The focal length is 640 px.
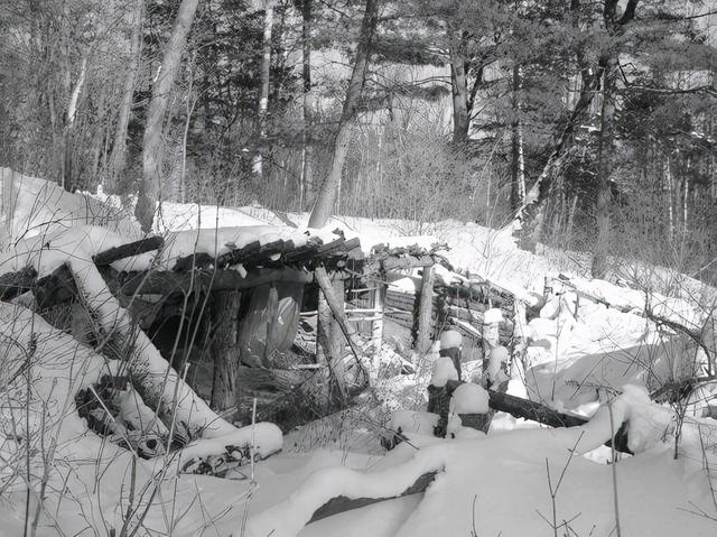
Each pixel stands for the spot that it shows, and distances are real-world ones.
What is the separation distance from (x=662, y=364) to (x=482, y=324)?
3.68m

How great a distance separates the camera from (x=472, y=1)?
14891mm

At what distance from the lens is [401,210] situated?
17.8m

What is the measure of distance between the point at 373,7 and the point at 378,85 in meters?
2.71

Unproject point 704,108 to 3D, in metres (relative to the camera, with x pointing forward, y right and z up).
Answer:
(14.73, 8.00, 3.71)

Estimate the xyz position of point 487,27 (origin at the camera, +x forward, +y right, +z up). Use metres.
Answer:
(15.54, 3.16, 5.88)

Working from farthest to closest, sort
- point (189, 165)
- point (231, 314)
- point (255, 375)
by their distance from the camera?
point (189, 165)
point (255, 375)
point (231, 314)

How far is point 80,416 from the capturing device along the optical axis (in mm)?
3877

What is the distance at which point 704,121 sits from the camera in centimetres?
2009

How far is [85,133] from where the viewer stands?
371 inches

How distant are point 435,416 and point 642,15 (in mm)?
15708

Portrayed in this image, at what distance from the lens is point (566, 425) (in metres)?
3.75

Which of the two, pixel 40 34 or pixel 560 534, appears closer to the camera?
pixel 560 534

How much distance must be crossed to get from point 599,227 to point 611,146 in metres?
2.22

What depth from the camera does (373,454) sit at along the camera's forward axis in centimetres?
493

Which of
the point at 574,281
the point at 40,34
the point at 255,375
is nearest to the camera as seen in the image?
the point at 255,375

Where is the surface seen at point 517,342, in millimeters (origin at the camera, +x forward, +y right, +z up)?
(10336, 2573, -1200)

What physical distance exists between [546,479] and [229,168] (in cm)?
2042

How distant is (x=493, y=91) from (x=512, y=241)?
6269 millimetres

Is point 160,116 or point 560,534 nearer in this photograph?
point 560,534

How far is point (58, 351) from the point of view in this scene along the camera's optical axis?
12.6 ft

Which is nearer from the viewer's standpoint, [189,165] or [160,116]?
[160,116]

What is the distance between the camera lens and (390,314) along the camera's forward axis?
12.5 meters
